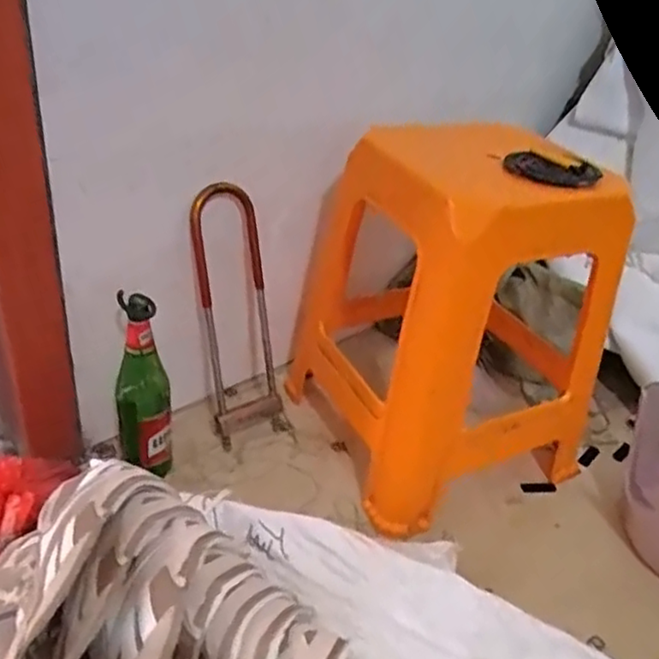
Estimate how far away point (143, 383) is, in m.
0.86
